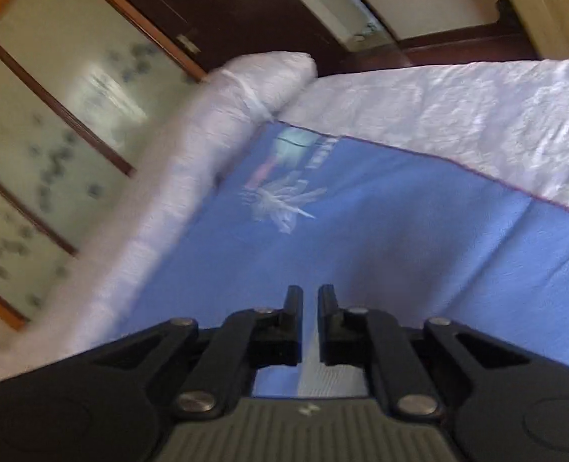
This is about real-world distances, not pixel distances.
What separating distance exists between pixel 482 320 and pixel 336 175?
299mm

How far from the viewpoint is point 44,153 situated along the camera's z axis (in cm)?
180.3

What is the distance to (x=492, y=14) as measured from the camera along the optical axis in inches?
43.12

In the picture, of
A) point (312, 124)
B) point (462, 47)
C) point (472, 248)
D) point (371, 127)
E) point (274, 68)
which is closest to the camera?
point (472, 248)

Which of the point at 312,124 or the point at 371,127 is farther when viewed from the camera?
the point at 312,124

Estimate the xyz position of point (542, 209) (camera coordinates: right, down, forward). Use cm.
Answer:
(18.2, -1.2, 22.0)

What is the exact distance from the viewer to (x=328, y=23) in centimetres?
229.1

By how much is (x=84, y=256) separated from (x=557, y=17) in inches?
69.15

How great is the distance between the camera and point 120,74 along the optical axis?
181.5 cm

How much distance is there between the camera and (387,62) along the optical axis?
1.853 m

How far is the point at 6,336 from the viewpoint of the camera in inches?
71.14

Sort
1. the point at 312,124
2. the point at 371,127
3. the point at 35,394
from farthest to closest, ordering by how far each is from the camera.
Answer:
the point at 312,124 > the point at 371,127 > the point at 35,394

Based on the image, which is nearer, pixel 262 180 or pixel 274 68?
pixel 262 180

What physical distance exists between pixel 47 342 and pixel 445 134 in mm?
1394

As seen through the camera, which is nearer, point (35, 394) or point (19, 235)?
point (35, 394)

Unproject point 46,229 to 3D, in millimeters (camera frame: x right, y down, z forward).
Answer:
(-1430, 15, 1935)

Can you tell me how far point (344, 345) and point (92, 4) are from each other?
7.410 ft

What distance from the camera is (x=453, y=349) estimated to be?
7.1cm

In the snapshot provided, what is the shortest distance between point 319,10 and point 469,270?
2.522 meters

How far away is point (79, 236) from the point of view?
6.652 ft

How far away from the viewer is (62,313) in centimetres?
117.7

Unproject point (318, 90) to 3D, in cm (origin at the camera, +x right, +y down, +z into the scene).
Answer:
(7.2, -30.4, 77.4)

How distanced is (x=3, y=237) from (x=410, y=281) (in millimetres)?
2395
